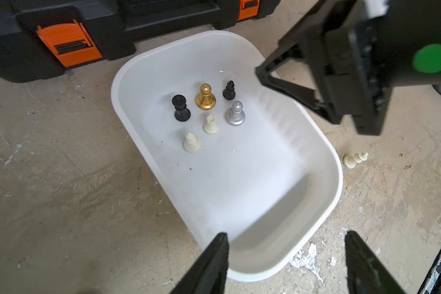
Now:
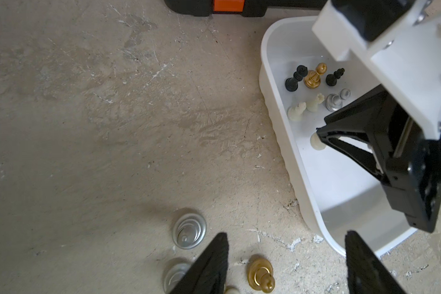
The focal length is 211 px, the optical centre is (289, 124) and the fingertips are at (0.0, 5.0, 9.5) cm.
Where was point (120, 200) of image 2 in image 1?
out of view
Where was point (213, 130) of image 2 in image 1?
[97, 195]
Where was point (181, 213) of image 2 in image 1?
out of view
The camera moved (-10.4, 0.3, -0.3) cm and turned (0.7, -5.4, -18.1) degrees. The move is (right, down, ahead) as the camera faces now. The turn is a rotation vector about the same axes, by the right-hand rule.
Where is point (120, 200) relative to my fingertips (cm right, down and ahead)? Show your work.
Match in image 1: out of view, so can't triangulate
Estimated depth: about 19.2 cm
Right of the camera: about -15.4 cm
Down from the camera: about 6.4 cm
From the fingertips = (right, down, depth) - fingertips = (-15.4, 6.4, 19.2) - (0.0, 5.0, 9.5) = (-15.4, 1.4, 9.7) cm
Between the fingers? no
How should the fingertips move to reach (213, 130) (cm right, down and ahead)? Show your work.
Match in image 1: (97, 195)
Lens distortion: small
Without the rotation = (97, 195) rotated by (-0.7, 5.4, 18.1) degrees = (118, 137)
Shift in x = 118 - 213 = -95 px
Pixels from centre = 118 - 289 = -171 px
Depth = (focal length * move right - pixels from centre * move ahead) / shift = (211 * (-10.4) - (-171) * (-0.3)) / (-95) = (-2194.4 - 51.3) / (-95) = -2245.7 / (-95) = 23.6 cm
Right of the camera = (x - centre x) * depth / focal length = (213 - 289) * 23.6 / 211 = -8.5 cm
Down from the camera = (y - centre y) * depth / focal length = (130 - 124) * 23.6 / 211 = 0.7 cm
From the fingertips = (right, down, depth) - fingertips = (-8.5, 0.7, 23.6) - (0.0, 5.0, 9.5) = (-8.5, -4.3, 14.1) cm
Between the fingers? no
